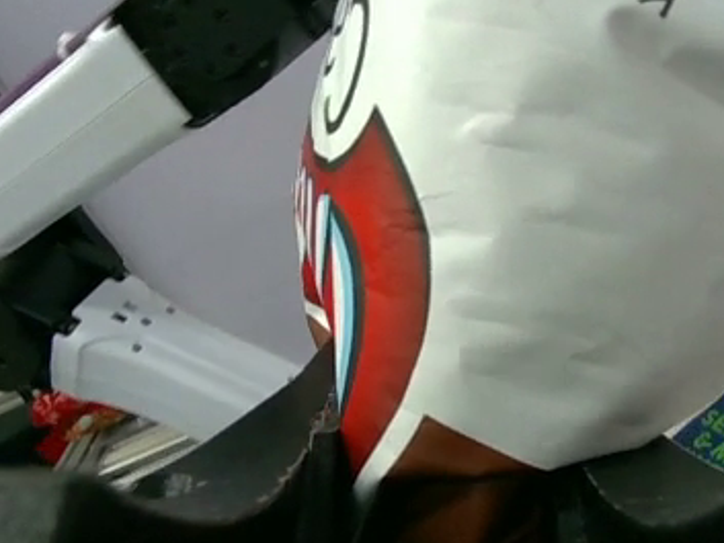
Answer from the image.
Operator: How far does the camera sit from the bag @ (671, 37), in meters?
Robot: Approx. 0.070 m.
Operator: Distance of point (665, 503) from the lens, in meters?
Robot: Approx. 0.067 m.
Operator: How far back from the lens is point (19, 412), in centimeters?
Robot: Approx. 103.7 cm.
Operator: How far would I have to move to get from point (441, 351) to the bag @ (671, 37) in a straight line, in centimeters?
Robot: Approx. 3.8 cm.
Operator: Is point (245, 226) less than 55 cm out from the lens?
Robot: No.
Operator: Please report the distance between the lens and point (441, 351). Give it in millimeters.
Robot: Approx. 82 mm.
